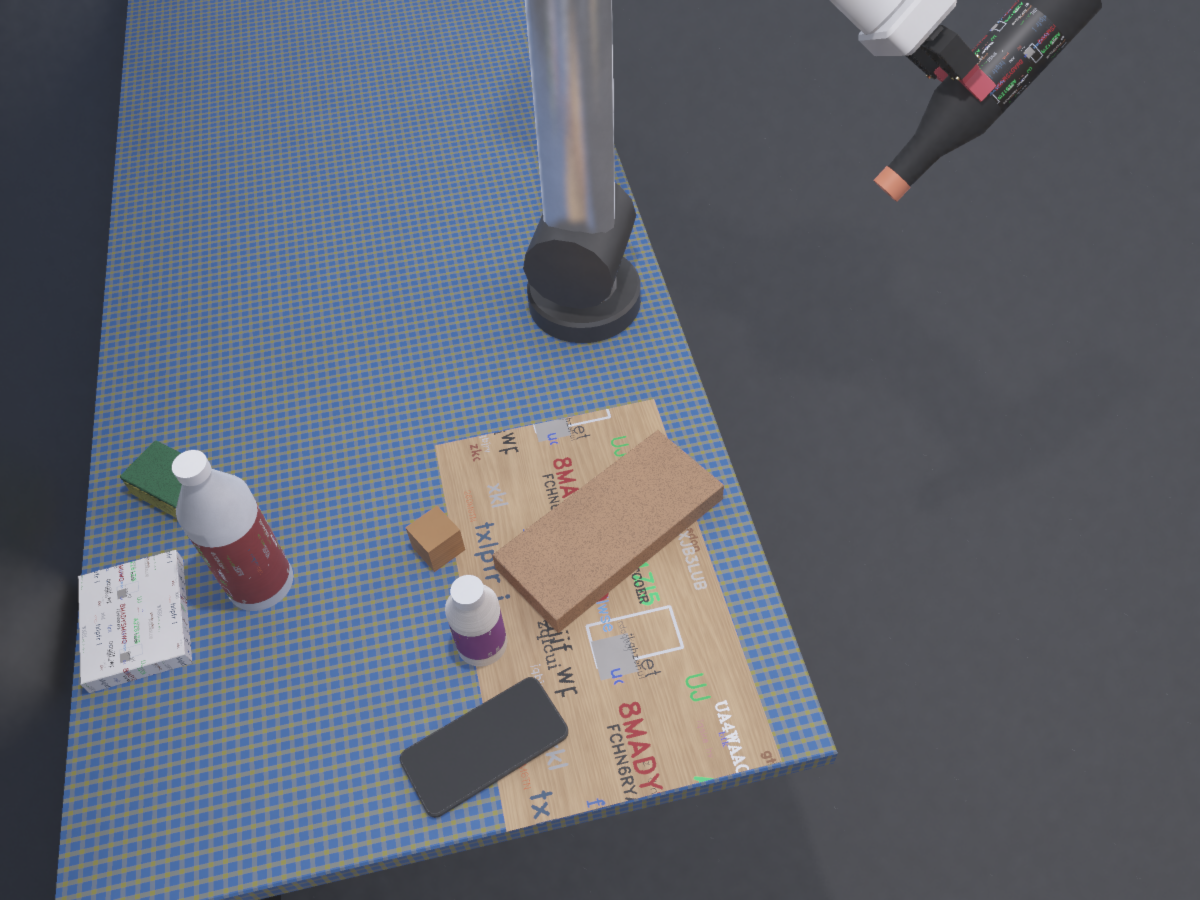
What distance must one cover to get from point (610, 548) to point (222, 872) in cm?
46.1

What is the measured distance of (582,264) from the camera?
3.871 ft

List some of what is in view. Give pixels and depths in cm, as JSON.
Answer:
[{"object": "bottle", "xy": [1010, 73], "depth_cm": 92.4}, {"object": "phone", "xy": [483, 746], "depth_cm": 97.5}]

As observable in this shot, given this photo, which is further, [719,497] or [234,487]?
[719,497]

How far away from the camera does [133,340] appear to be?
1306 millimetres

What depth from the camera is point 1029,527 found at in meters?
1.95

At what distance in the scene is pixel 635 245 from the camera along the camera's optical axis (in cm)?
137.5

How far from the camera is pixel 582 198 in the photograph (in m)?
1.13

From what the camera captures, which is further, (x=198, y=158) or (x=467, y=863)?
(x=467, y=863)

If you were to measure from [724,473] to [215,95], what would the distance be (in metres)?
1.02

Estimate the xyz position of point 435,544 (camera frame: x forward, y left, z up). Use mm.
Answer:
(1068, 167, -96)

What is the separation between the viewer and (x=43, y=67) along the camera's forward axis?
129.9 centimetres

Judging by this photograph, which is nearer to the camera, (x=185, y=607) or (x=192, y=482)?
(x=192, y=482)

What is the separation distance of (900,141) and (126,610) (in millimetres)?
2187

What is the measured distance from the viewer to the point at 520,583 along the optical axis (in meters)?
1.05

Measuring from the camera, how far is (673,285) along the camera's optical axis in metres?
2.35

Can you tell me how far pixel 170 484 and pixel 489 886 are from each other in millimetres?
842

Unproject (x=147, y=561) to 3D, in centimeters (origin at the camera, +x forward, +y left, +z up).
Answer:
(109.0, 46.9, -11.5)
